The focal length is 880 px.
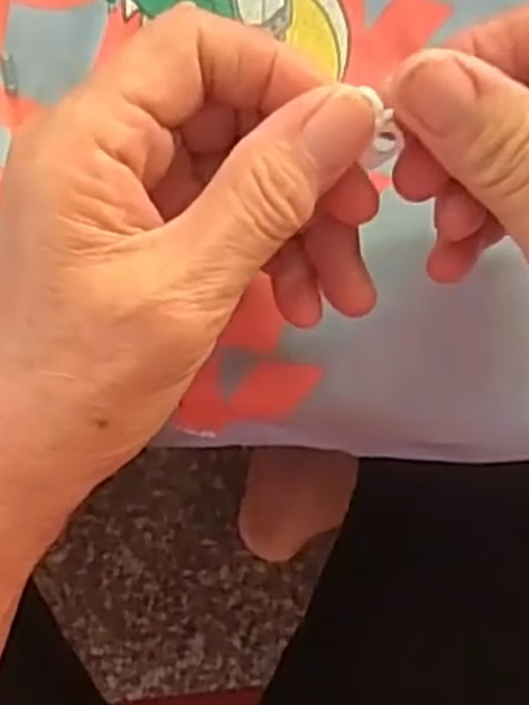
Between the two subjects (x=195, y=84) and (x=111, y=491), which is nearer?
(x=195, y=84)

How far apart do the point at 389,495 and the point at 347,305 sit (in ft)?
0.698

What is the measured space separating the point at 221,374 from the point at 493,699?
8.67 inches

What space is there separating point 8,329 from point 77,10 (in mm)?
120

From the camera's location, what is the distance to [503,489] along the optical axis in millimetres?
407

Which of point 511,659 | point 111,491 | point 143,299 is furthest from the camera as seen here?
point 111,491

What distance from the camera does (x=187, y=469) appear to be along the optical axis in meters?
0.790

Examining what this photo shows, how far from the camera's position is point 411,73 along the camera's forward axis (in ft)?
0.636

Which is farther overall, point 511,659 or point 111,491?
point 111,491

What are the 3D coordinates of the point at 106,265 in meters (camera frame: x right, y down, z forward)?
(-0.035, -0.019, 0.190)

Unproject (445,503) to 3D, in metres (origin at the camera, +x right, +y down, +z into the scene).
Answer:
(0.082, 0.069, 0.414)

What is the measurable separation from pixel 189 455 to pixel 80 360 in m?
0.606

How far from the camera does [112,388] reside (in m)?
0.192

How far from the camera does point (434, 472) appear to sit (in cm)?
41.7

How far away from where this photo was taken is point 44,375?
0.633 feet

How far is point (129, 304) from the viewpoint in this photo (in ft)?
0.611

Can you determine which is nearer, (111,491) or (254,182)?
(254,182)

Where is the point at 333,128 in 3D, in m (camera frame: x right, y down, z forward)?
(0.015, -0.050, 0.199)

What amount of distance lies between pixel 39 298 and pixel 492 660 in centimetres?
28.8

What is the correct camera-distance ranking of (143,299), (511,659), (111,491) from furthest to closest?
(111,491), (511,659), (143,299)

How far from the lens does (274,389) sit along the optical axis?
0.865 feet

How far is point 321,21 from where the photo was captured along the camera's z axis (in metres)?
0.273

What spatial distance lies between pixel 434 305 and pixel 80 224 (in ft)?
0.386
